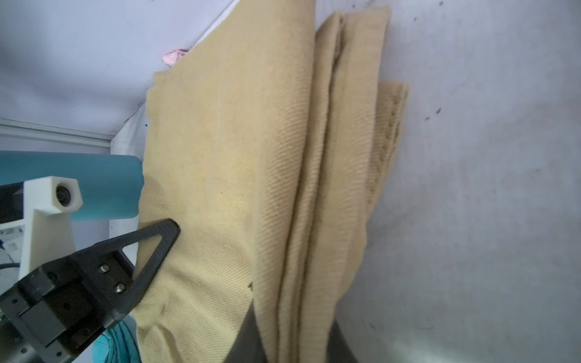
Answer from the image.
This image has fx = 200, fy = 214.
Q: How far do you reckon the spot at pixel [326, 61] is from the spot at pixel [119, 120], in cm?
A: 51.0
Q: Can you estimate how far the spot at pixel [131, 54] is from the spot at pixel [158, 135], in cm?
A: 10.7
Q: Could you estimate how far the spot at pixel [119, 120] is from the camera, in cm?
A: 42.8
